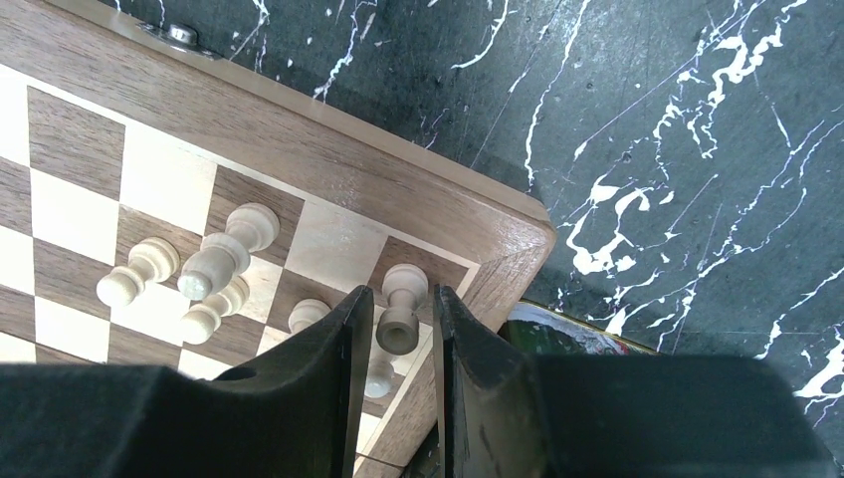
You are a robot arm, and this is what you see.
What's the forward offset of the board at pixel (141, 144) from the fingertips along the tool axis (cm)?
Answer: 3.3
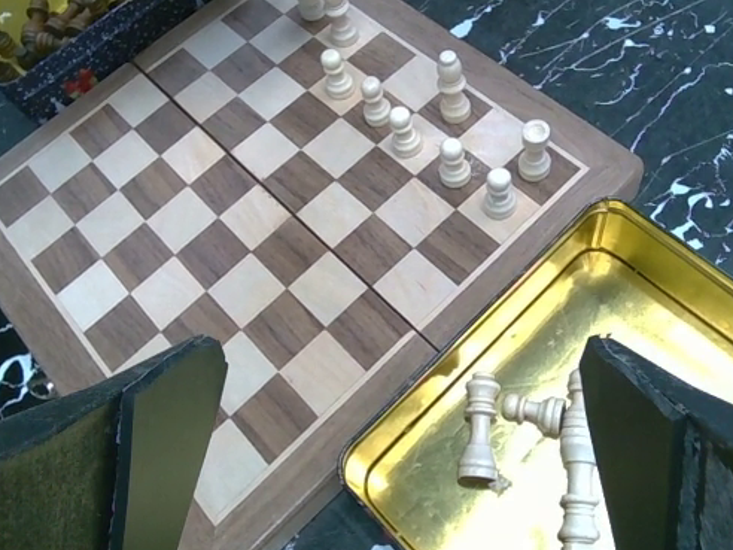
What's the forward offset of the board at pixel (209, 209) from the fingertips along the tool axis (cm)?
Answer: 16.9
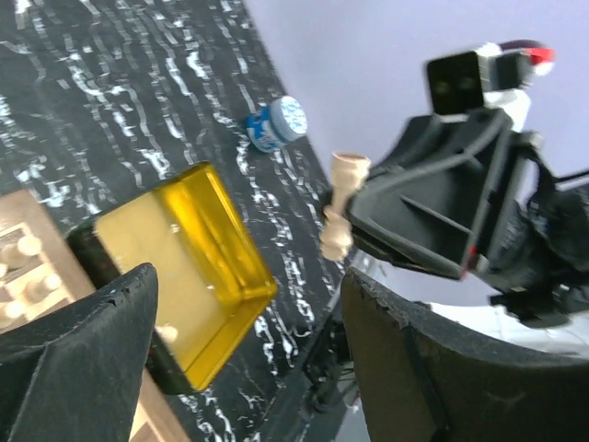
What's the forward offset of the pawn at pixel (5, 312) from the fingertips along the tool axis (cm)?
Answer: 3.6
